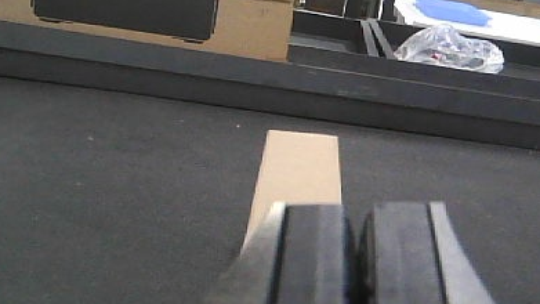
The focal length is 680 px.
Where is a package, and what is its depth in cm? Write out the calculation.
Pixel: (438, 44)
Opposite edges: (408, 39), (502, 54)
Apparent span = sqrt((502 - 408)^2 + (54 - 39)^2) = 95 px
Actual span: about 25.0 cm
Distance = focal length * actual span / apparent span = 680 * 25.0 / 95 = 178.9 cm
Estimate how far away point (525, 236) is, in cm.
74.8
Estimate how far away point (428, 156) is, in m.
0.93
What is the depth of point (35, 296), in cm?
51.4
